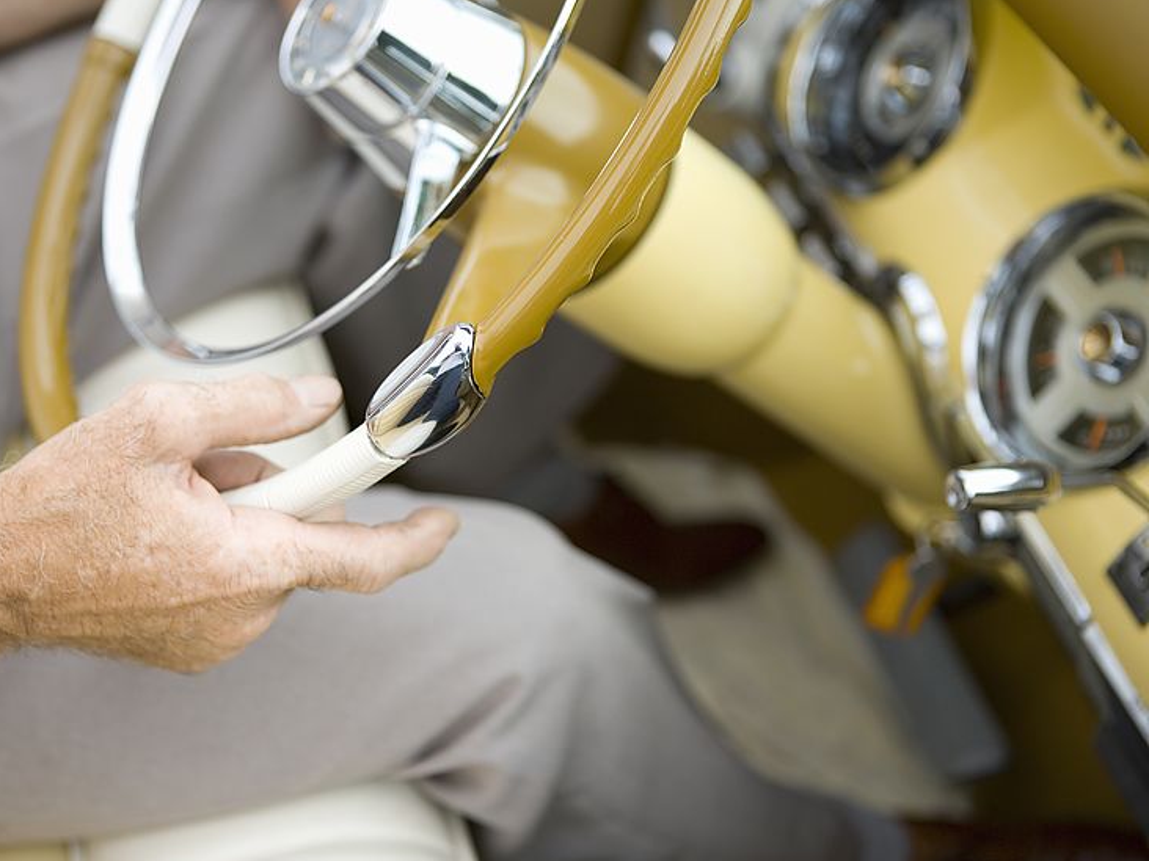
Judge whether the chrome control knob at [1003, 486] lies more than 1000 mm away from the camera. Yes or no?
No.
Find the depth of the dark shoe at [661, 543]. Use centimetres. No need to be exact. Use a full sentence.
Measured from the camera, the dark shoe at [661, 543] is 152 cm away.
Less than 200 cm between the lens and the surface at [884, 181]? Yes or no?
Yes.
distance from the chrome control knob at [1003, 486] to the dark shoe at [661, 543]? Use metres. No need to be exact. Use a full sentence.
The distance from the chrome control knob at [1003, 486] to the dark shoe at [661, 543] is 0.66 m.
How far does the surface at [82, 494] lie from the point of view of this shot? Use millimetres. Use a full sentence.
The distance between the lens and the surface at [82, 494] is 840 mm.
